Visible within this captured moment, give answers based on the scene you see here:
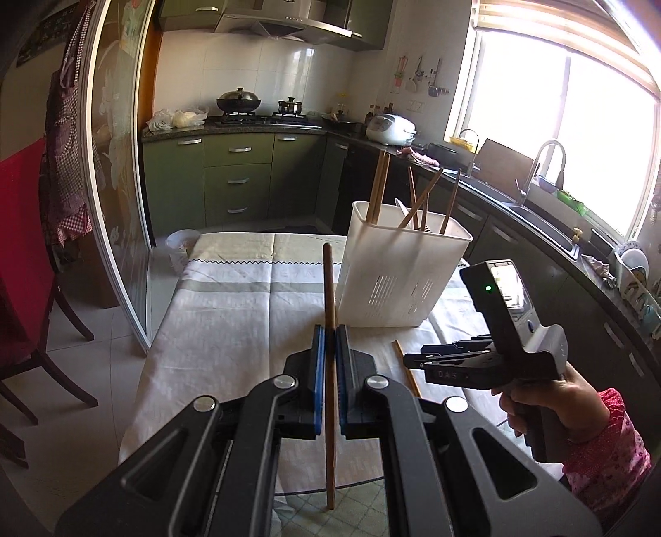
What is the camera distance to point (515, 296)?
17.9 centimetres

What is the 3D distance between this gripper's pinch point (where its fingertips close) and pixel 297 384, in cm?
5.5

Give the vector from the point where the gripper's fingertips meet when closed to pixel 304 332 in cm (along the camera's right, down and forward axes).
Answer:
(-3.0, 4.3, 18.5)

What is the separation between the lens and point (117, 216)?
734 millimetres

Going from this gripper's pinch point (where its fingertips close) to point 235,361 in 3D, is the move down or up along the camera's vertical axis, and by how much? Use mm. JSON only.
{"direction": "down", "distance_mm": 68}

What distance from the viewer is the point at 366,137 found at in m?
1.529

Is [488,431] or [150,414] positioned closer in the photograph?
[488,431]

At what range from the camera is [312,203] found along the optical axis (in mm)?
1957

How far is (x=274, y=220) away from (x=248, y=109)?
0.866 meters

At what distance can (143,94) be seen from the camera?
1.007 m

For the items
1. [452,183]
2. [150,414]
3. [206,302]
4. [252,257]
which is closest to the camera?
[150,414]

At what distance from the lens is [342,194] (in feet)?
5.360

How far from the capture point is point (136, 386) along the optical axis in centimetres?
74.5

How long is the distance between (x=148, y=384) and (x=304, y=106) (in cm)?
229.0

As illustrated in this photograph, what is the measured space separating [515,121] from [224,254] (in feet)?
5.614

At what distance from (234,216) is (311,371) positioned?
1779mm

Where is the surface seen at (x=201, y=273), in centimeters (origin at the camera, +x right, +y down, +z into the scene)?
(-19.9, 0.4, 36.6)

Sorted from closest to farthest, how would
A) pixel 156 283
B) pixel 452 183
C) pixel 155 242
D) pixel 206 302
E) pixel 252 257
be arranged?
1. pixel 206 302
2. pixel 252 257
3. pixel 452 183
4. pixel 156 283
5. pixel 155 242

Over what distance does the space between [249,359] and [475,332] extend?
0.345m

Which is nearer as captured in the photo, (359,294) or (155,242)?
(359,294)

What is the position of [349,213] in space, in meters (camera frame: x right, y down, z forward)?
(0.137, -0.375, 1.625)

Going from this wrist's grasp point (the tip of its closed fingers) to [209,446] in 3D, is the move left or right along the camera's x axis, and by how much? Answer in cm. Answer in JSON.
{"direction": "left", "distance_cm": 3.1}

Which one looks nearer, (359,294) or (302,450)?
(302,450)

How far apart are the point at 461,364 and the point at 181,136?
5.327 feet

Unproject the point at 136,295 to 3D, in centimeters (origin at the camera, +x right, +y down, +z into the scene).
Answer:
(-83.9, 10.9, 87.6)

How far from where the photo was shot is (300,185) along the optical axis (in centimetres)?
179.5

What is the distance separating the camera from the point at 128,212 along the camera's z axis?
90.9 centimetres
